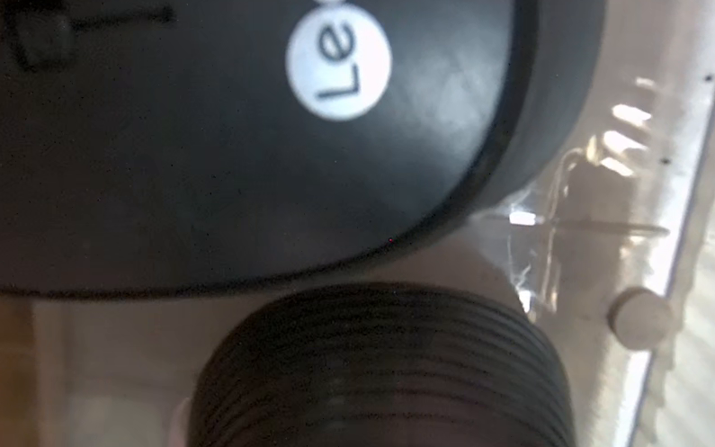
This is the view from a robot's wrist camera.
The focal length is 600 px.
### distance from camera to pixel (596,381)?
Around 11.5 cm

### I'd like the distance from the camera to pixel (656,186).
Around 10.4 cm

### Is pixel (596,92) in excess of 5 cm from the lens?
Yep

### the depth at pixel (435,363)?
Around 8.6 cm

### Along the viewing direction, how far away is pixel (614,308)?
Around 11.0 cm

